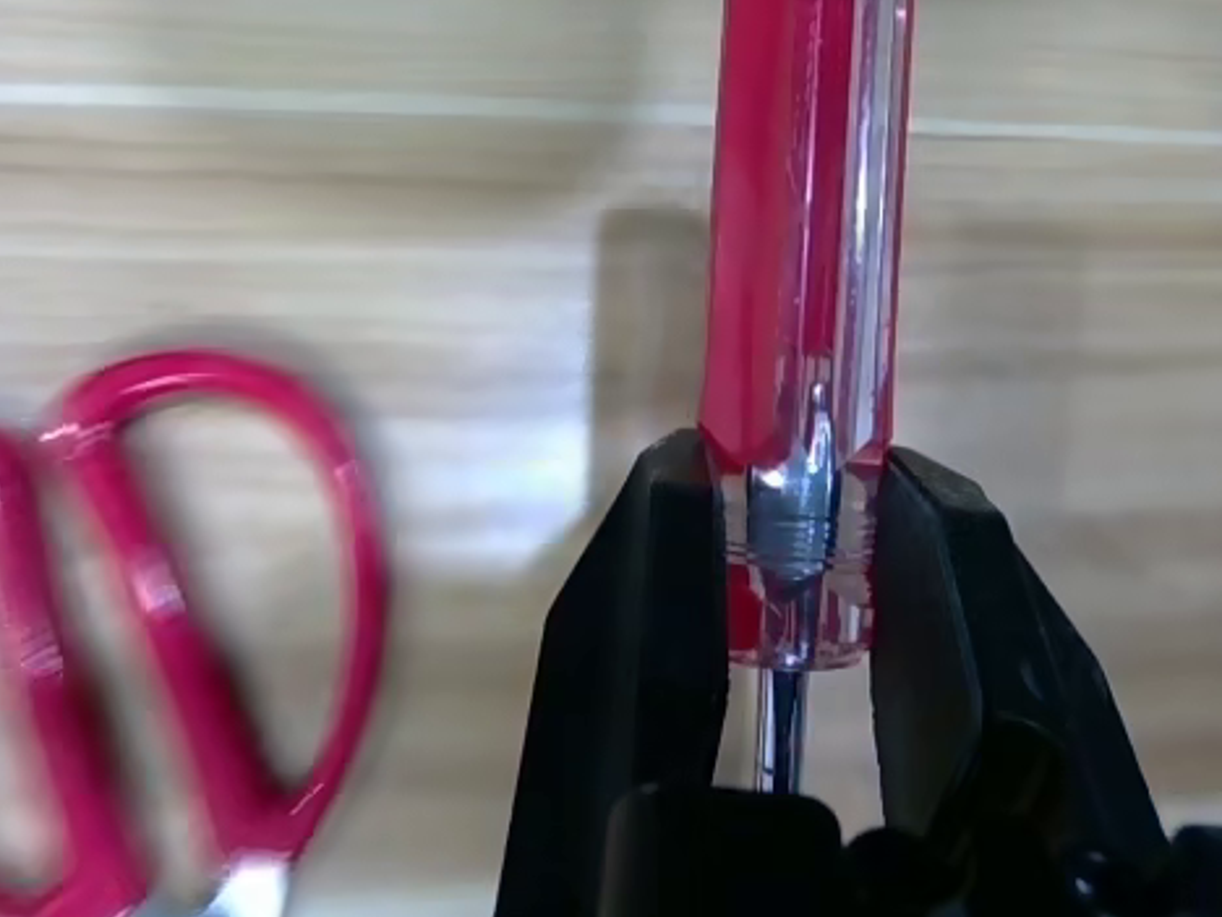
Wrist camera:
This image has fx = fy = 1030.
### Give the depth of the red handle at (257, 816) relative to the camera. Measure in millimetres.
Its depth is about 162 mm.

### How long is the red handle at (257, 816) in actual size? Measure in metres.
0.08 m or so.

